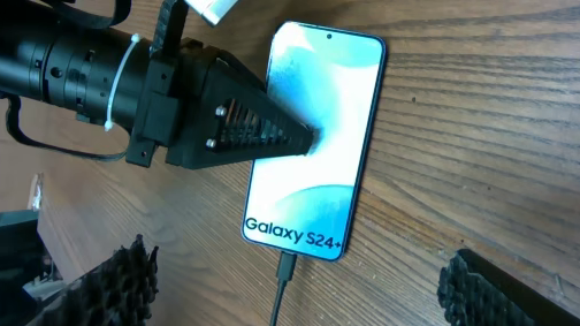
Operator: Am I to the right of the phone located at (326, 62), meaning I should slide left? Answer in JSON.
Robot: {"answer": false}
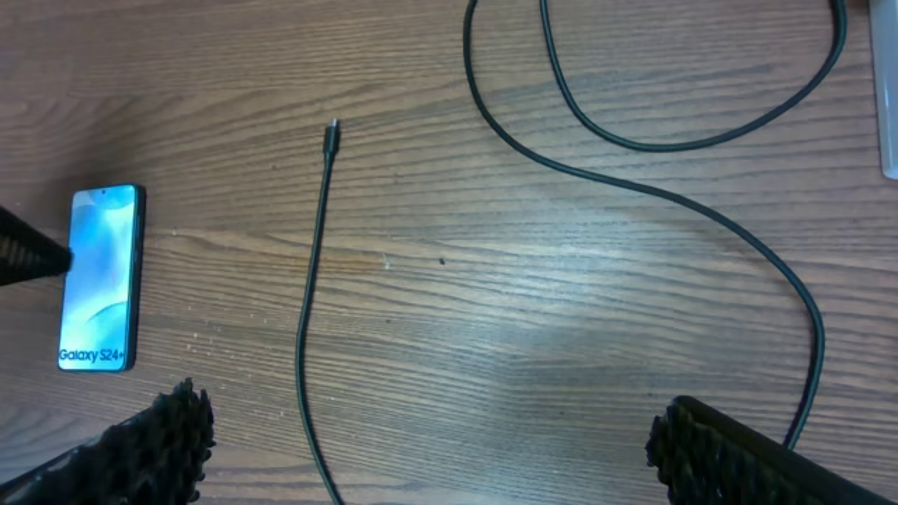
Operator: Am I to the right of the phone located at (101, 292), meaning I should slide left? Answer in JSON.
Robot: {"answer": true}
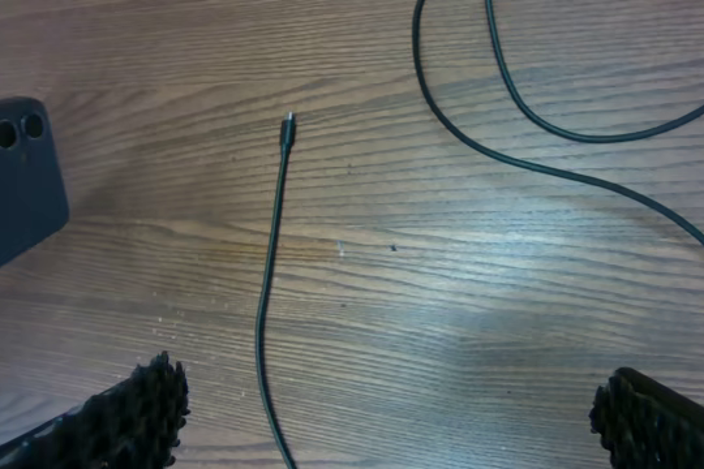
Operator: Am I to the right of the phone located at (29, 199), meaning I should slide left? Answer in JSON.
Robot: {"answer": true}
